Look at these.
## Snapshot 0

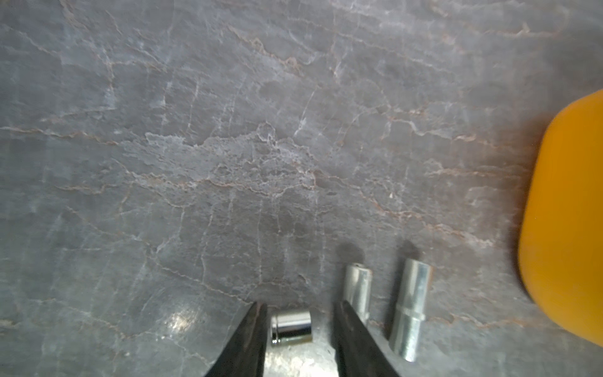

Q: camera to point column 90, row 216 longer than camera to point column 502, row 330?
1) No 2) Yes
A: 1
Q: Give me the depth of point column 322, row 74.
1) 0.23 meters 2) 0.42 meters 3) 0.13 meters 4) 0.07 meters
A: 3
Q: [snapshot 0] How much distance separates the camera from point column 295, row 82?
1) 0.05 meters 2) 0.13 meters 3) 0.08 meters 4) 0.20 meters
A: 2
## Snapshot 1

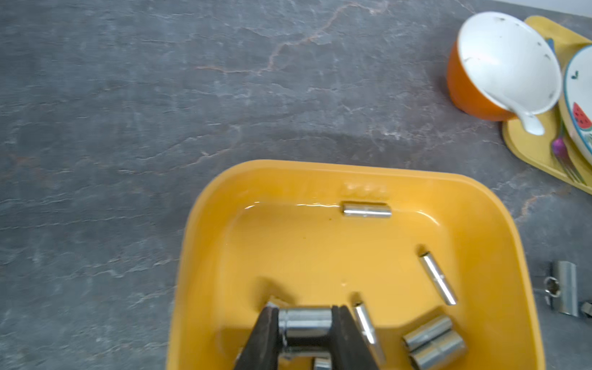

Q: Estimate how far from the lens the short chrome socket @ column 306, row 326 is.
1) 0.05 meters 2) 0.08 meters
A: 2
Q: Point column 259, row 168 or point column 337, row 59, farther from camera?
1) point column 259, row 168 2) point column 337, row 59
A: 2
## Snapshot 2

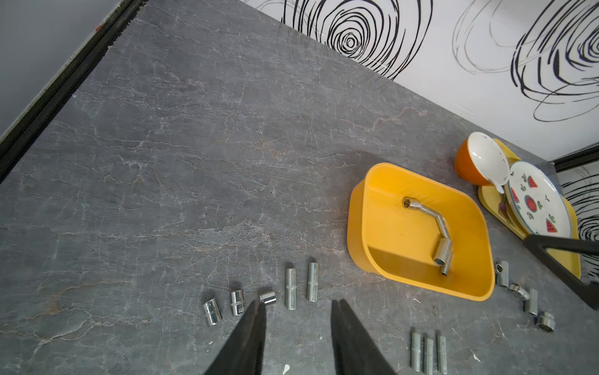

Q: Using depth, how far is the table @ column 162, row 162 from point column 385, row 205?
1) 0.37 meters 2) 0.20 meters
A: 1
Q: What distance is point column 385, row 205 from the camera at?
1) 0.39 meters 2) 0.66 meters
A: 1
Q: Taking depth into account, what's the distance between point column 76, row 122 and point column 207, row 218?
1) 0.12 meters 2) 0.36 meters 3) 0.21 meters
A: 3
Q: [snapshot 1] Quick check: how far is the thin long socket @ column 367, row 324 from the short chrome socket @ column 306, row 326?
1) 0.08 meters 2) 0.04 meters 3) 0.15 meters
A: 3
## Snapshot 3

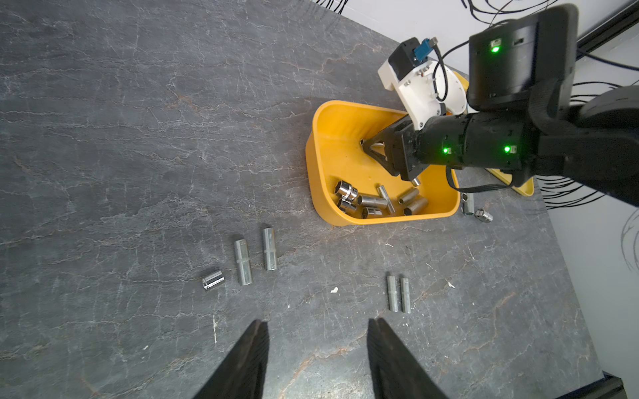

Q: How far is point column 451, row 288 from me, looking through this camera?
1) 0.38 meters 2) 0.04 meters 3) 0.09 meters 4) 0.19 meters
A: 1
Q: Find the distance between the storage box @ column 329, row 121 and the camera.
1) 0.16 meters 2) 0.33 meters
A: 2
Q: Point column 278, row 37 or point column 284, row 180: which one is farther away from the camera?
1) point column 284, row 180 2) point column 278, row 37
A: 2
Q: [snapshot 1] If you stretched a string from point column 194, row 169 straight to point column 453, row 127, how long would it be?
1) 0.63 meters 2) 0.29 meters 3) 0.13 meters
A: 2
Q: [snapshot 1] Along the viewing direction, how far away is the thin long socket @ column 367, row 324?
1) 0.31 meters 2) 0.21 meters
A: 2
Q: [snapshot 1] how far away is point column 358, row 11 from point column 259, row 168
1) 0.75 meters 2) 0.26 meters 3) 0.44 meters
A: 2
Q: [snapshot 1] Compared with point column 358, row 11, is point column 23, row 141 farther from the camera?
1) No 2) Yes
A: 1
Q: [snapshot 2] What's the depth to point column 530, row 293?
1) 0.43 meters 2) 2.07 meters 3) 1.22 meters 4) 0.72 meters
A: 1
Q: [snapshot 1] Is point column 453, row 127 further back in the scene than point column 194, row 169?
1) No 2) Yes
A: 2
